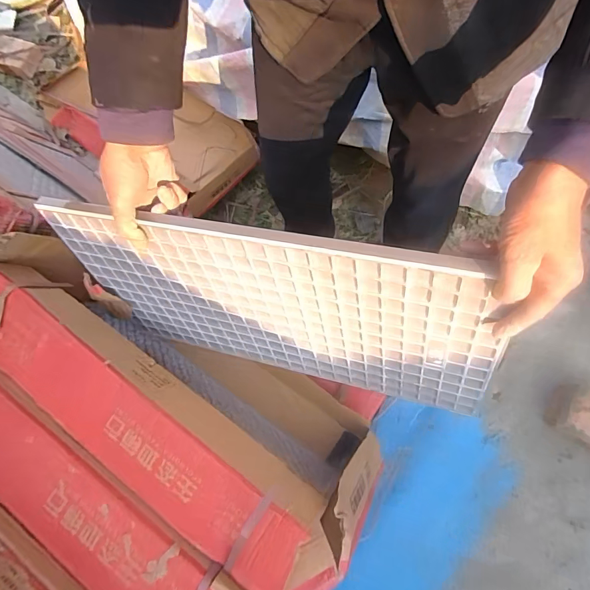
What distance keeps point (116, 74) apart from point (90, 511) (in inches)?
18.57

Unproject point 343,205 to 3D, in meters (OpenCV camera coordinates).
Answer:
(0.165, -0.298, 1.300)

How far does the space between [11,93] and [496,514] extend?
2.035 m

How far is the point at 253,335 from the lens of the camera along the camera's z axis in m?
0.612

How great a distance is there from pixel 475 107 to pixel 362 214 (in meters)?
0.748

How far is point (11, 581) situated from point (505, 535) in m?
0.992

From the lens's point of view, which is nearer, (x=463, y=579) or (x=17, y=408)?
(x=17, y=408)

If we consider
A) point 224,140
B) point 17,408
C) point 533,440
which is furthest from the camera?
point 224,140

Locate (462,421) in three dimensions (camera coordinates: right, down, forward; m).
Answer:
(0.450, 0.335, 1.041)

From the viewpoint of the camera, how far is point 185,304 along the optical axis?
24.21 inches

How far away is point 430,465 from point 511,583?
29.8 centimetres

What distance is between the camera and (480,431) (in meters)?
1.037

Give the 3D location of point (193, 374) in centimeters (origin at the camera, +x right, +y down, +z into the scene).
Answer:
(-19.1, 15.1, 78.7)

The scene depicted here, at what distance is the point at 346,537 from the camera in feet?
1.409

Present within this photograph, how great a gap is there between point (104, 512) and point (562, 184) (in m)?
0.564

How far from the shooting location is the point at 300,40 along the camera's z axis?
511mm

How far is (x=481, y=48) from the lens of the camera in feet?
1.419

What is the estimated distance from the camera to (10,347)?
0.579 meters

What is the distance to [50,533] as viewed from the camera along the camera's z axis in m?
0.485

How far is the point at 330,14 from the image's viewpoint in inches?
17.26

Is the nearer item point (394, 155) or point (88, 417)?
point (88, 417)

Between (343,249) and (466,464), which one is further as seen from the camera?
(466,464)

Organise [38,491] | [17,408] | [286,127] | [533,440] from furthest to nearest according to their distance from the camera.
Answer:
[533,440], [286,127], [17,408], [38,491]
